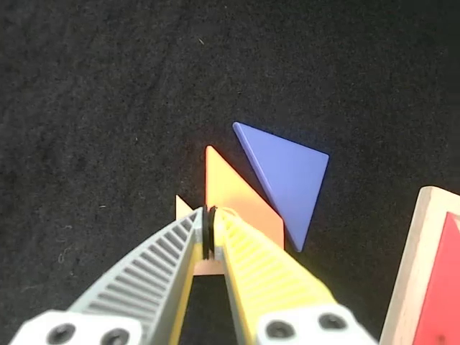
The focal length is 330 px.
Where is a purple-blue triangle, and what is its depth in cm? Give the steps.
Location: (290, 169)
Edge pixels: (263, 188), (327, 155)
Span in the image = sqrt((327 - 263)**2 + (188 - 155)**2) = 72 px
Physical span ~ 3.4 cm
Distance from the camera = focal length * physical span / span in the image = 330 * 3.4 / 72 = 15.6 cm
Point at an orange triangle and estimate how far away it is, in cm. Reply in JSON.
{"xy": [227, 190], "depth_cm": 14.7}
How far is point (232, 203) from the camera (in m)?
0.147
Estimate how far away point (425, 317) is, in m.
0.151
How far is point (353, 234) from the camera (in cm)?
16.0
